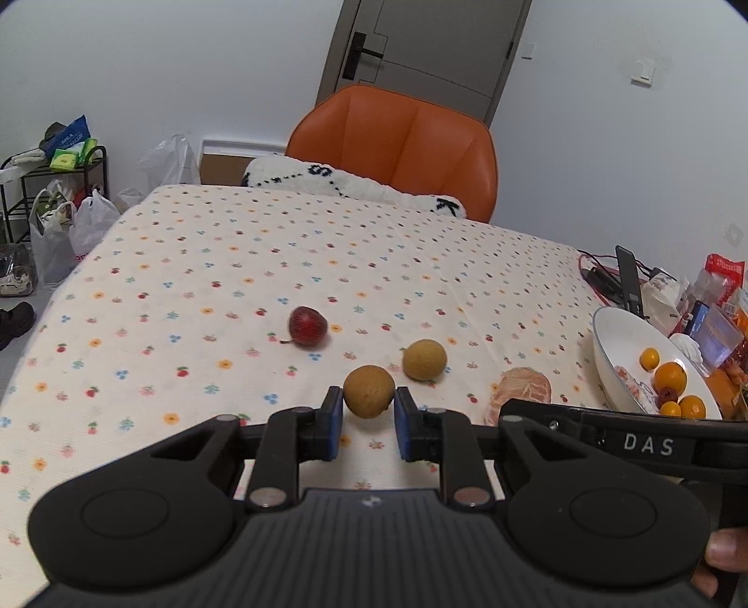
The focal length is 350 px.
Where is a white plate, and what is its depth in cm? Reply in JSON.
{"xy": [622, 334], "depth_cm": 30.8}
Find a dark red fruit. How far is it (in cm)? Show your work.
Location: (307, 326)
Endpoints: (288, 323), (326, 332)
Size in the image = √((326 - 288)² + (332 - 323)²) = 39 px
Actual size ≈ 2.4 cm
Distance from the camera = focal length × actual size / size in the image = 350 × 2.4 / 39 = 21.5 cm
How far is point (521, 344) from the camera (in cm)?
28.0
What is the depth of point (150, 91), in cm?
108.3
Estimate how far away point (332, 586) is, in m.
0.04
